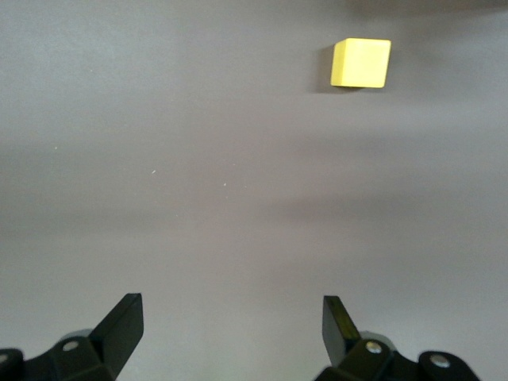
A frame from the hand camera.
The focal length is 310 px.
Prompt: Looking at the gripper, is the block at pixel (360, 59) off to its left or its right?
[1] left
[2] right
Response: 2

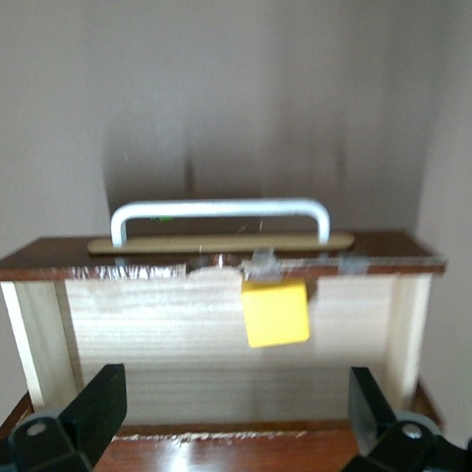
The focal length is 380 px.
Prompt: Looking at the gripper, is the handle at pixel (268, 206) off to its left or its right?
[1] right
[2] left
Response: 1

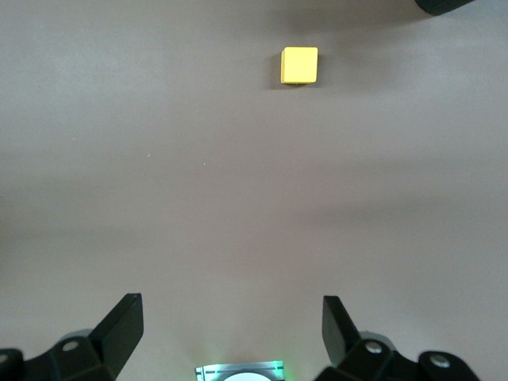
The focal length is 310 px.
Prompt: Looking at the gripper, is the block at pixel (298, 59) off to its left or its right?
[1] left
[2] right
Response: 2

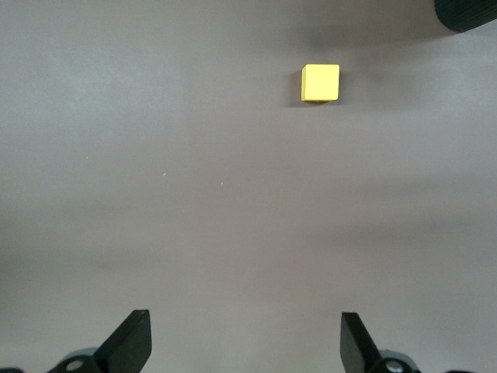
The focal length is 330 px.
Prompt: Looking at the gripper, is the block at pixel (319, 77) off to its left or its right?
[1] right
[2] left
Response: 1

